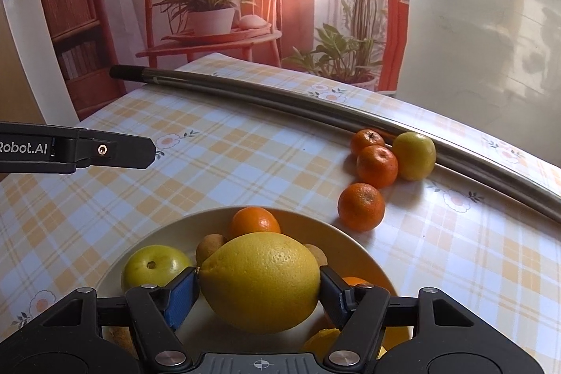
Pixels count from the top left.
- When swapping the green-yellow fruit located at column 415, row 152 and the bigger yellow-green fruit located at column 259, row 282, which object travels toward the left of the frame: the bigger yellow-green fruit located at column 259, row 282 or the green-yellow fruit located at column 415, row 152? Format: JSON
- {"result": "the green-yellow fruit"}
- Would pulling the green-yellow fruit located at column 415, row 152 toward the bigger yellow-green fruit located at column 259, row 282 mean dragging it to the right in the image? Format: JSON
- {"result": "no"}
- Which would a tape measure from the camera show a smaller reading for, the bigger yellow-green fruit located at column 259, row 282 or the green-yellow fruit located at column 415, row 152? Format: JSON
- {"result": "the bigger yellow-green fruit"}
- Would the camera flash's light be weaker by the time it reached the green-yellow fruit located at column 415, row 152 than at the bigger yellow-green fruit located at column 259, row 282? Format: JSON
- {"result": "yes"}
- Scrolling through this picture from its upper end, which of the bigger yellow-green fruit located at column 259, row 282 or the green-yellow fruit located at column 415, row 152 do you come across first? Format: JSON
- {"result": "the green-yellow fruit"}
